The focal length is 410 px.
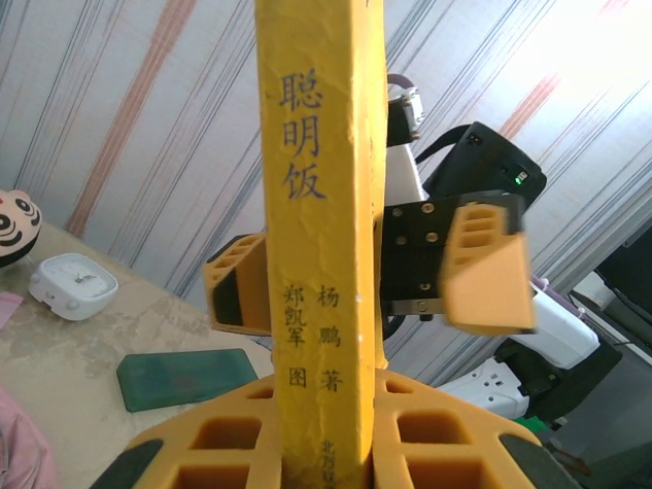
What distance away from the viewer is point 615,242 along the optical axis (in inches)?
28.37

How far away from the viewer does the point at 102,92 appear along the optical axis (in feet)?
2.134

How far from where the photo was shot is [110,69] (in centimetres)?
63.7

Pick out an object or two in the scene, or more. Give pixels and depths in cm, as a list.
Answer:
- book [316,254]: 5.3 cm

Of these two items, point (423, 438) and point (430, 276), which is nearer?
point (423, 438)

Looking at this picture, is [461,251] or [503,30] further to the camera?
[503,30]

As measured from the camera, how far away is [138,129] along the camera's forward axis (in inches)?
26.37

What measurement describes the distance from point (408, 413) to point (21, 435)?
442 mm

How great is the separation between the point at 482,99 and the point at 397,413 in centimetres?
66.7

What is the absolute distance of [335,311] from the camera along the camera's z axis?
5.4 centimetres

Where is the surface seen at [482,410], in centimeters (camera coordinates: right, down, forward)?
(2.8, 2.9, 7.1)

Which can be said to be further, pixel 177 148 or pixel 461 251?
pixel 177 148

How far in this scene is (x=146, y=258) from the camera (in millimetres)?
758

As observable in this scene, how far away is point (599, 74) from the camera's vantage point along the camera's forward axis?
0.620m

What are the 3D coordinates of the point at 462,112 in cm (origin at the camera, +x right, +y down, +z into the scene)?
(22.0, -21.2, 64.8)

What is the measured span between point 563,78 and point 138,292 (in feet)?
2.495

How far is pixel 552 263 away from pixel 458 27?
0.442 meters

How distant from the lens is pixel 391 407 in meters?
0.072
